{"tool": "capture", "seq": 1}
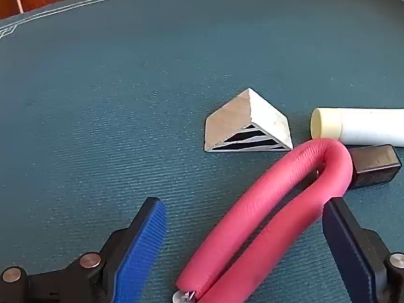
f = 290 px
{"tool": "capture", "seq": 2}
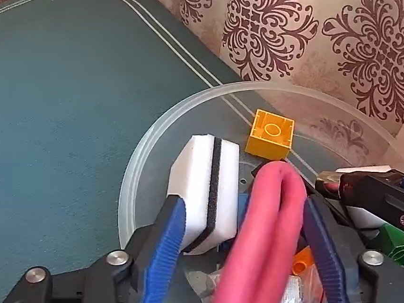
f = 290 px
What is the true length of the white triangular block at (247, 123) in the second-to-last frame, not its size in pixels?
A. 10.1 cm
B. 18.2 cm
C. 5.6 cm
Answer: C
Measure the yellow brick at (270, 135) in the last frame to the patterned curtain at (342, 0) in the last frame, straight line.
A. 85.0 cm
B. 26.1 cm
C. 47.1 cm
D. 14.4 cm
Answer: D
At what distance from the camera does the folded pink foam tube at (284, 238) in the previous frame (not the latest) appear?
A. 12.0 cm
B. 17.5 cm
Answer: A
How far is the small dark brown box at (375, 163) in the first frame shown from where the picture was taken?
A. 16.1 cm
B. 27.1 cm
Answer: A
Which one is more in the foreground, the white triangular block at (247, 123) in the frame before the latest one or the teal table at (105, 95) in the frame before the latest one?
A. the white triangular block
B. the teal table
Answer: A
